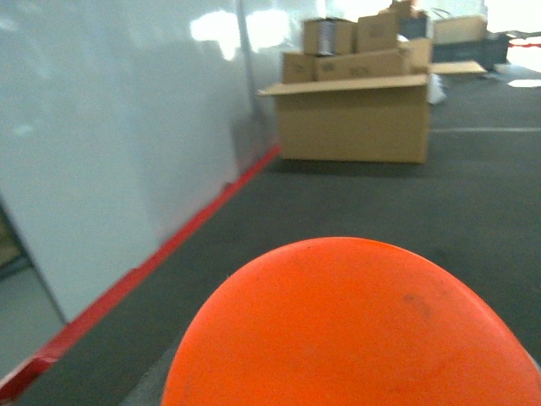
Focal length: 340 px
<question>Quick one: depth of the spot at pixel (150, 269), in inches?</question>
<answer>27.4 inches</answer>
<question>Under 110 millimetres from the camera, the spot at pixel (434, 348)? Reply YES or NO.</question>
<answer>YES</answer>
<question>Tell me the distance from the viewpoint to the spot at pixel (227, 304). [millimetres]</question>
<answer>78 millimetres</answer>
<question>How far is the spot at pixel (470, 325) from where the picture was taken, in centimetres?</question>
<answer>6.9 centimetres</answer>
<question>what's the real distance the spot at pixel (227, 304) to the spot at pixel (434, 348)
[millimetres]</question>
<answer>44 millimetres</answer>
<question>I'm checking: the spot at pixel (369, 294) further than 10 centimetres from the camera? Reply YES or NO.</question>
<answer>NO</answer>
